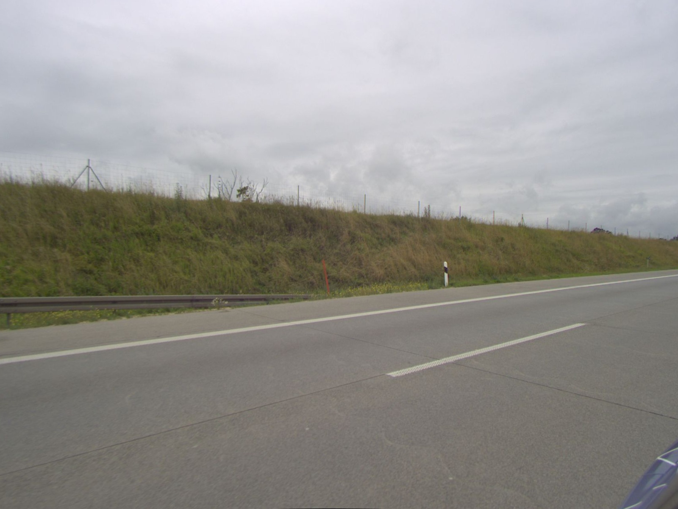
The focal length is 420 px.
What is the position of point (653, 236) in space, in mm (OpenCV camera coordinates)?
(48108, -2588, 65137)

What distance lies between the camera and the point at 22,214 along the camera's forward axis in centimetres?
1373

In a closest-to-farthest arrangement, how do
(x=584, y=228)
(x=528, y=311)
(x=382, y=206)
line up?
(x=528, y=311), (x=382, y=206), (x=584, y=228)

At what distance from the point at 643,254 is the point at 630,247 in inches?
56.6

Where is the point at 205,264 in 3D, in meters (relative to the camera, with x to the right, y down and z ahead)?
(-4.92, 0.33, 15.43)

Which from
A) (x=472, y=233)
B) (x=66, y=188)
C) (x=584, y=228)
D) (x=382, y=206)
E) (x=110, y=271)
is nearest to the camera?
(x=110, y=271)

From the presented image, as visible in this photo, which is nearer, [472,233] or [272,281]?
[272,281]

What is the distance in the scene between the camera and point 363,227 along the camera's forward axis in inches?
943

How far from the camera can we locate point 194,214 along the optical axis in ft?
58.5

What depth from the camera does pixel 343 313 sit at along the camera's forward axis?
10014 millimetres

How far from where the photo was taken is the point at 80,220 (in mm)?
14795

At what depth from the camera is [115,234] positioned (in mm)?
14691

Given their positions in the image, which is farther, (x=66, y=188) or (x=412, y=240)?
(x=412, y=240)

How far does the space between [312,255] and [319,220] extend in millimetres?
3523

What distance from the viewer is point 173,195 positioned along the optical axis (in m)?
18.4

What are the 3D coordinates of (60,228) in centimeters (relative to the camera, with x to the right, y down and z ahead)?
(-944, -83, 1410)

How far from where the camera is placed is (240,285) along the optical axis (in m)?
15.4

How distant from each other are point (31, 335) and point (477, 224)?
30.5m

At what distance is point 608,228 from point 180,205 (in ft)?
171

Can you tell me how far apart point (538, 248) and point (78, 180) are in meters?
31.8

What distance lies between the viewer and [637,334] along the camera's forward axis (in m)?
7.76

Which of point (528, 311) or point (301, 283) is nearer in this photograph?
point (528, 311)

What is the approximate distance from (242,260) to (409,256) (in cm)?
985
